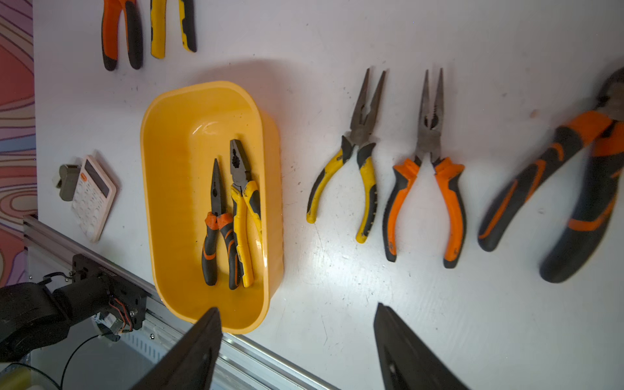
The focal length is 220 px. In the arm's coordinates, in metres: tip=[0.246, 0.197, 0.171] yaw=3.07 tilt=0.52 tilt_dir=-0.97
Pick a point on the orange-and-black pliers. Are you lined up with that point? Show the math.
Orange-and-black pliers: pixel (557, 271)
Spot straight below the gripper: (353, 233)
Error right in the image: about 0.167 m
Error up in the image: about -0.013 m
Image right, in the arm's axes = (cos(yaw), sin(yaw)) = (cos(3.07), sin(3.07)) = (-0.997, 0.072)
Image up, in the arm's axes = (-sin(yaw), cos(yaw)) = (-0.072, -0.997)
Move = error right * image right + error up * image up = 0.167 * (-0.997, 0.072) + (-0.013) * (-0.072, -0.997) = (-0.166, 0.025) m
Target = tip + move = (0.246, 0.197) + (-0.166, 0.025) = (0.080, 0.222) m
Length of the move = sqrt((-0.166)^2 + 0.025^2) = 0.168 m
Lined up (within 0.02 m)? 0.168 >= 0.02, so no
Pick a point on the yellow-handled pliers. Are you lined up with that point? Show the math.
Yellow-handled pliers: pixel (362, 122)
Spot straight below the gripper: (353, 233)
Error right in the image: about 0.009 m
Error up in the image: about 0.112 m
Image right, in the arm's axes = (cos(yaw), sin(yaw)) = (cos(3.07), sin(3.07)) = (-0.997, 0.072)
Image up, in the arm's axes = (-sin(yaw), cos(yaw)) = (-0.072, -0.997)
Move = error right * image right + error up * image up = 0.009 * (-0.997, 0.072) + 0.112 * (-0.072, -0.997) = (-0.017, -0.111) m
Target = tip + move = (0.246, 0.197) + (-0.017, -0.111) = (0.229, 0.086) m
Length of the move = sqrt((-0.017)^2 + (-0.111)^2) = 0.112 m
Lined up (within 0.02 m)? 0.112 >= 0.02, so no
